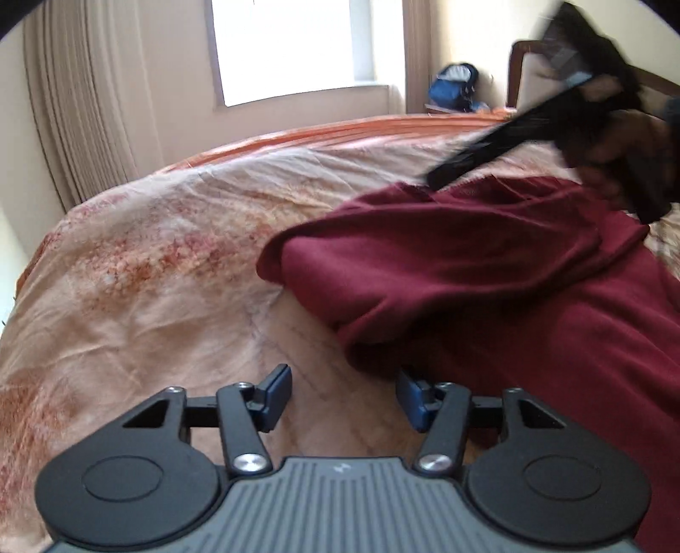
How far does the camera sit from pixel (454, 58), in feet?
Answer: From the viewpoint of this photo, pixel (454, 58) is 6.7 feet away.
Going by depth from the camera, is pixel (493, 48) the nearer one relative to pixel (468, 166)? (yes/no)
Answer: No.
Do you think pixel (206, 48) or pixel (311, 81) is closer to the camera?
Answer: In the comparison between pixel (206, 48) and pixel (311, 81), the closer to the camera is pixel (206, 48).
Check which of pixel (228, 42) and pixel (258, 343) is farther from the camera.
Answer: Between pixel (228, 42) and pixel (258, 343), the one lying at greater depth is pixel (228, 42).
